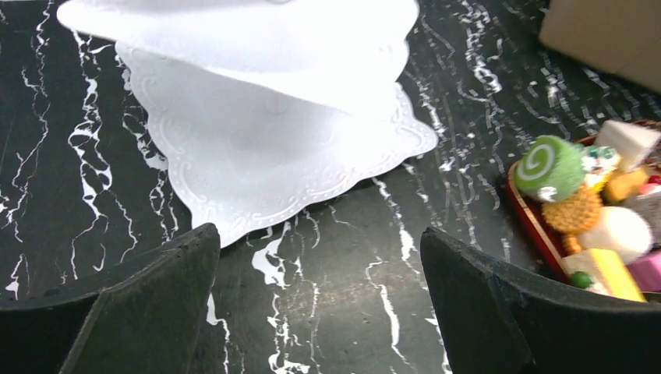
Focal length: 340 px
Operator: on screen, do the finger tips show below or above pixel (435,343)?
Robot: In the image, the finger tips are above pixel (435,343).
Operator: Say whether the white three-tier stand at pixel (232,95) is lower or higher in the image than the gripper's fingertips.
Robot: In the image, the white three-tier stand at pixel (232,95) appears higher than the gripper's fingertips.
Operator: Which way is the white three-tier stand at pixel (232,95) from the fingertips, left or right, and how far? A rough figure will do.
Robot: The TCP must translate sideways to align with the white three-tier stand at pixel (232,95), by 9 cm to the left.
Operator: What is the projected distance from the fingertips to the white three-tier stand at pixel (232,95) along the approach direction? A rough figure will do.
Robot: Ignoring sideways offset, the white three-tier stand at pixel (232,95) is ahead of the fingertips along the gripper's pointing direction by 22 cm.
